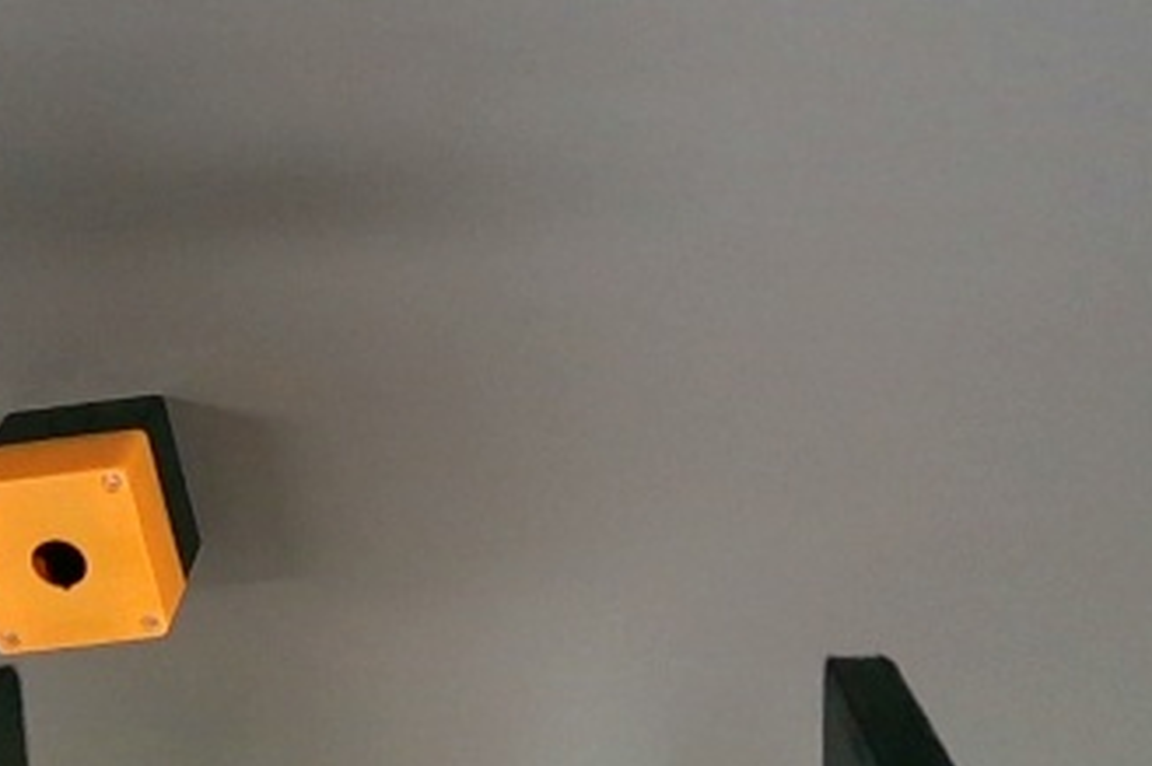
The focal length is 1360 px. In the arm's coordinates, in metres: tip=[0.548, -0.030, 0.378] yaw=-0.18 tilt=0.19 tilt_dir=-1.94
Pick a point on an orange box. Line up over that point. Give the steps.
Orange box: pixel (75, 519)
Going straight down, the gripper lands at: (511, 51)
Offset right in the image ≈ -0.173 m
Offset up in the image ≈ -0.173 m
Image right, in the arm's axes = (cos(yaw), sin(yaw)) = (cos(-0.18), sin(-0.18)) = (0.984, -0.179)
Image up, in the arm's axes = (-sin(yaw), cos(yaw)) = (0.179, 0.984)
Move = offset right × image right + offset up × image up = -0.173 × (0.984, -0.179) + (-0.173) × (0.179, 0.984) = (-0.201, -0.139) m
Goal = tip + move = (0.548, -0.030) + (-0.201, -0.139) = (0.347, -0.169) m
Length of the move = √((-0.201)² + (-0.139)²) = 0.244 m
Lined up before moving (within 0.02 m)? 0.244 ≥ 0.02, so no
